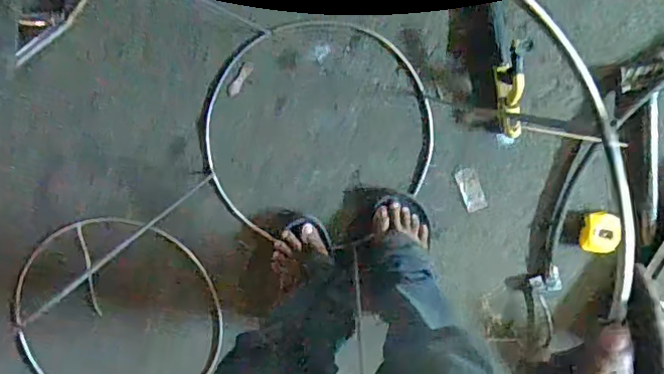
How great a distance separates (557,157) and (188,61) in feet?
2.258

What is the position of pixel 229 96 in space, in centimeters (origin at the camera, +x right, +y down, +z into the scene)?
(-18.6, -16.6, 102.9)

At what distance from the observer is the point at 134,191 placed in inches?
41.94

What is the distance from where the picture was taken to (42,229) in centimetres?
105.8

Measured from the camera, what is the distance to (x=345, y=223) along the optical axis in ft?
3.430

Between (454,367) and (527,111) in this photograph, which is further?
(527,111)

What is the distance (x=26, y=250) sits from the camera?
41.11 inches

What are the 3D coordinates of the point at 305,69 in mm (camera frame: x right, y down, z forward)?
(-48, -211, 1014)

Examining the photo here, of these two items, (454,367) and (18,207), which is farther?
(18,207)

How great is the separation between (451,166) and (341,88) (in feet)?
0.806

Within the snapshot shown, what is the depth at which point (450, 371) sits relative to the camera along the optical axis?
0.629m

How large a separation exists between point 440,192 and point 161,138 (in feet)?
1.719

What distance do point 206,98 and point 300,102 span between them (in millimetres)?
171

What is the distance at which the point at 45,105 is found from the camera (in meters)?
0.987

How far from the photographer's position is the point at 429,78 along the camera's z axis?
3.272 ft

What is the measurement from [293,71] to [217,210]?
29.4 cm

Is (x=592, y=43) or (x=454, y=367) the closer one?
(x=454, y=367)

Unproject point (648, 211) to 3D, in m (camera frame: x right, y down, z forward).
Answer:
(0.569, 0.044, 1.014)

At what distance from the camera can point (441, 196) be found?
3.415 feet

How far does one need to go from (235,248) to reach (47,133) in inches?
15.37

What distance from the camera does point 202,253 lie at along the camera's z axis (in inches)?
42.08
